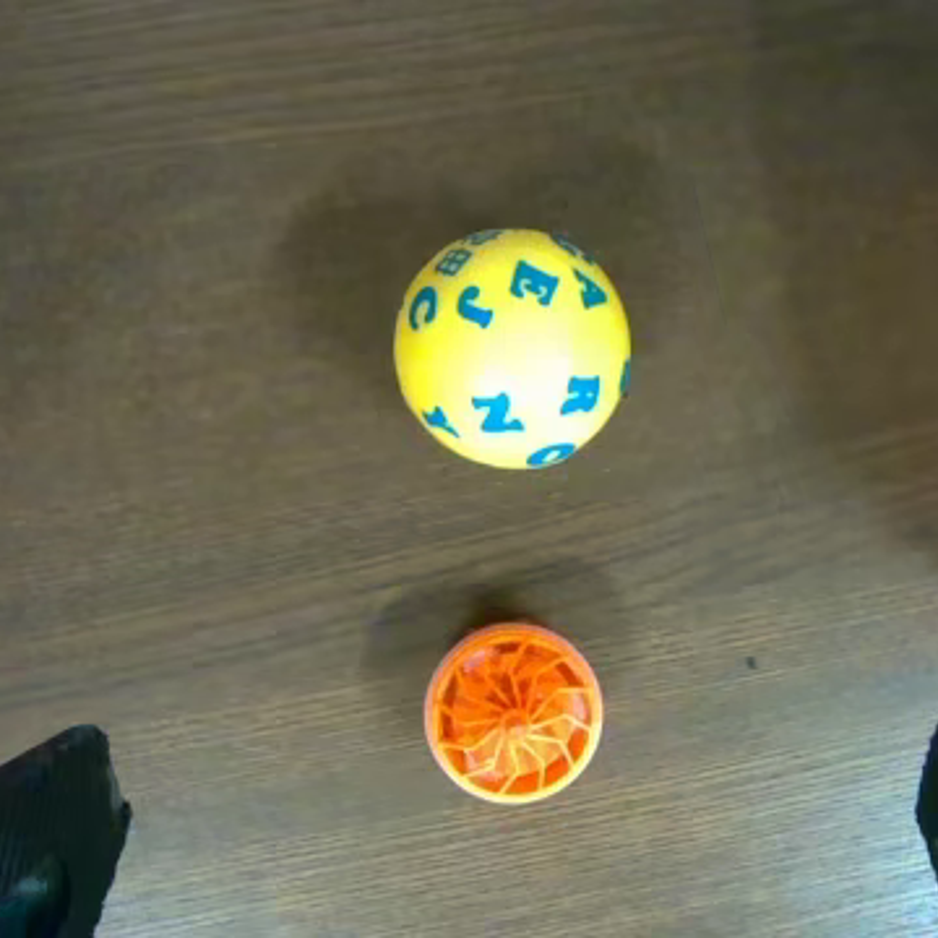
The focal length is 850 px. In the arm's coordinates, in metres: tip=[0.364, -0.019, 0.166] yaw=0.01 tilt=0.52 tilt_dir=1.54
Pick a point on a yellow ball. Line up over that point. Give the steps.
Yellow ball: pixel (511, 337)
Spot straight below the gripper: (513, 620)
Gap right in the picture ~ -0.001 m
Gap up in the picture ~ 0.075 m
Picture right, in the arm's axes = (cos(yaw), sin(yaw)) = (cos(0.01), sin(0.01)) = (1.000, 0.010)
Picture up, in the arm's axes = (-sin(yaw), cos(yaw)) = (-0.010, 1.000)
Move = gap right * picture right + gap up * picture up = -0.001 * (1.000, 0.010) + 0.075 * (-0.010, 1.000) = (-0.002, 0.075) m
Target = tip + move = (0.364, -0.019) + (-0.002, 0.075) = (0.362, 0.056) m
Length of the move = sqrt((-0.002)**2 + 0.075**2) = 0.075 m
Lined up to begin with (within 0.02 m)? 0.075 >= 0.02, so no
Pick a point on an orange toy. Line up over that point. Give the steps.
Orange toy: pixel (511, 712)
Spot straight below the gripper: (513, 620)
Gap right in the picture ~ 0.000 m
Gap up in the picture ~ -0.025 m
Picture right, in the arm's axes = (cos(yaw), sin(yaw)) = (cos(0.01), sin(0.01)) = (1.000, 0.010)
Picture up, in the arm's axes = (-sin(yaw), cos(yaw)) = (-0.010, 1.000)
Move = gap right * picture right + gap up * picture up = 0.000 * (1.000, 0.010) + (-0.025) * (-0.010, 1.000) = (0.000, -0.025) m
Target = tip + move = (0.364, -0.019) + (0.000, -0.025) = (0.364, -0.044) m
Length of the move = sqrt(0.000**2 + (-0.025)**2) = 0.025 m
Lined up to begin with (within 0.02 m)? 0.025 >= 0.02, so no
